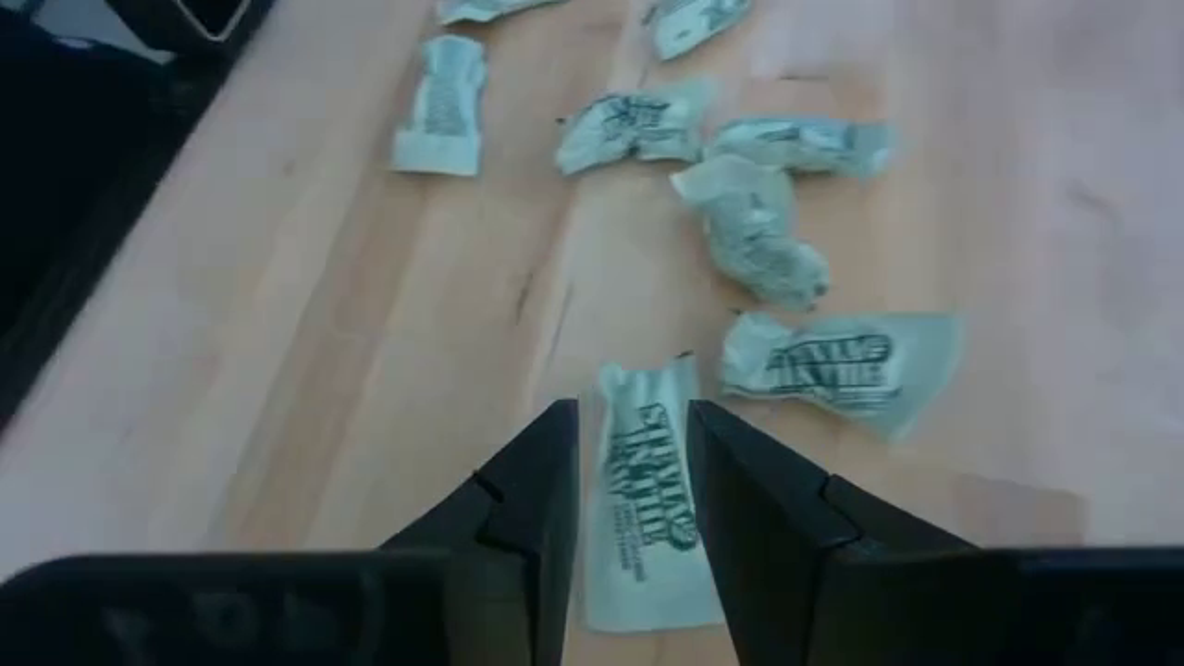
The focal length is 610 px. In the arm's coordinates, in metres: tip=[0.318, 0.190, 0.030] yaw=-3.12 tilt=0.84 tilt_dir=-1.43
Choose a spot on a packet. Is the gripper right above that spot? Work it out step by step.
Packet: at (648, 572)
Spot straight below the gripper: (653, 474)
Gap right in the image ~ -0.002 m
Gap up in the image ~ -0.021 m
Image right, in the arm's axes = (cos(yaw), sin(yaw)) = (cos(-3.12), sin(-3.12)) = (-1.000, -0.022)
Image up, in the arm's axes = (-sin(yaw), cos(yaw)) = (0.022, -1.000)
Move = gap right * image right + gap up * image up = -0.002 * (-1.000, -0.022) + (-0.021) * (0.022, -1.000) = (0.002, 0.021) m
New position = tip + move = (0.318, 0.190) + (0.002, 0.021) = (0.320, 0.211) m
Length of the move = sqrt(0.002**2 + 0.021**2) = 0.021 m
Lined up (within 0.02 m)? 0.021 >= 0.02, so no
